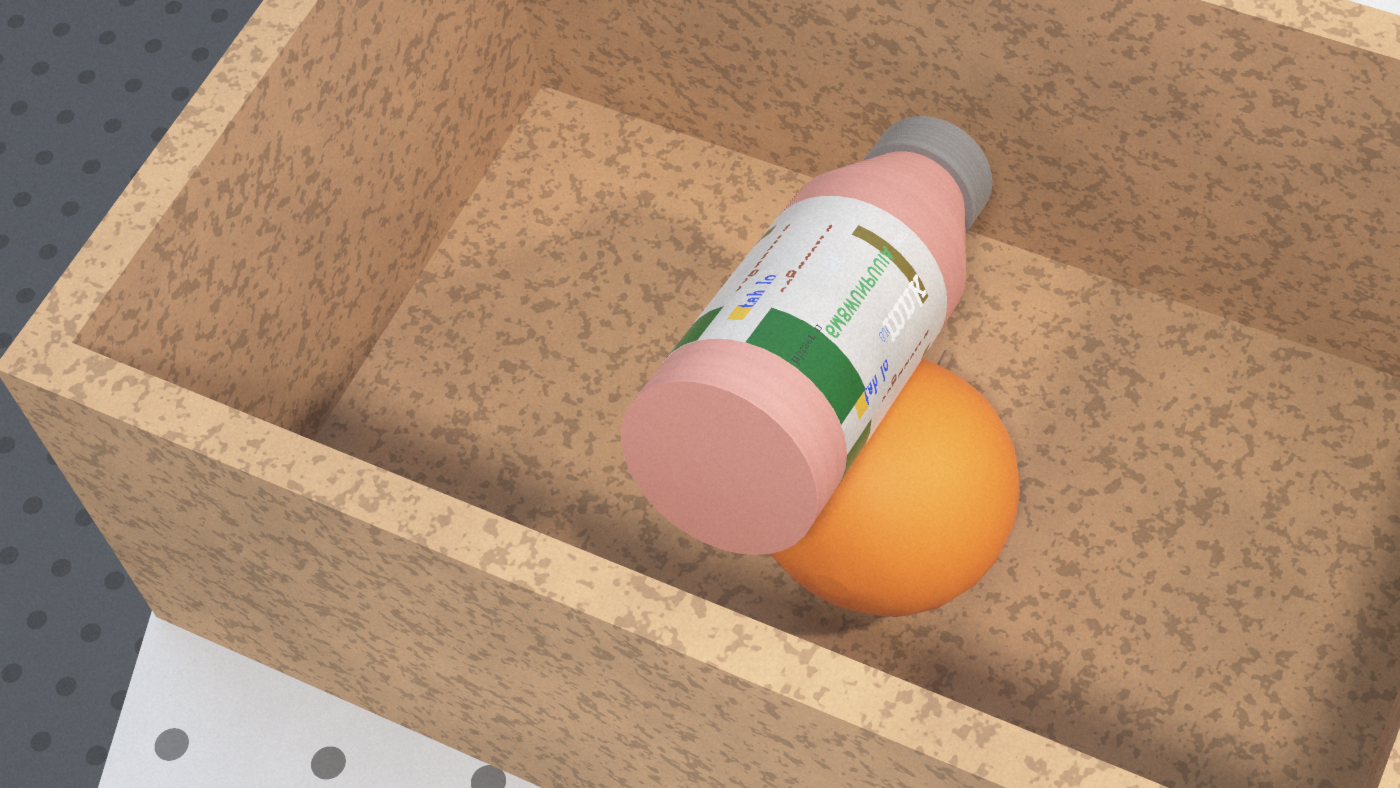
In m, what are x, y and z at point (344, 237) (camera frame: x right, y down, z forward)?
(-0.090, -0.040, 0.584)

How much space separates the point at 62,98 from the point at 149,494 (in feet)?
4.75

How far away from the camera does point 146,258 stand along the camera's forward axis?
50.3cm

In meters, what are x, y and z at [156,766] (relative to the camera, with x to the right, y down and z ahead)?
(-0.133, 0.091, 0.566)

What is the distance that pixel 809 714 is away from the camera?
43.4 centimetres

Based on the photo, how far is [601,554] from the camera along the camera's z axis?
0.58 meters

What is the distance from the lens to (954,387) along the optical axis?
21.01 inches

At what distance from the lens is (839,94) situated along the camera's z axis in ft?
1.97

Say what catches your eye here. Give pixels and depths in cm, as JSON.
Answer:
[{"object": "bottle", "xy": [809, 342], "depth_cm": 47.5}]

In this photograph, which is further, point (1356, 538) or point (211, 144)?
point (1356, 538)

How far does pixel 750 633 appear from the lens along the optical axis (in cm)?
43.9

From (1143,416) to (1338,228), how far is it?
71 millimetres

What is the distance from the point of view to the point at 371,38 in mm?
561

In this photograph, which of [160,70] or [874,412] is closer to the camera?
[874,412]

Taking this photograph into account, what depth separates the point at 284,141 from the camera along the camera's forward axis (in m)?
0.54

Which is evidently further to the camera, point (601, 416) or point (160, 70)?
point (160, 70)

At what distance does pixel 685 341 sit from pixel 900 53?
0.427 ft

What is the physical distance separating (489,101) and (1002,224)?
0.473 feet
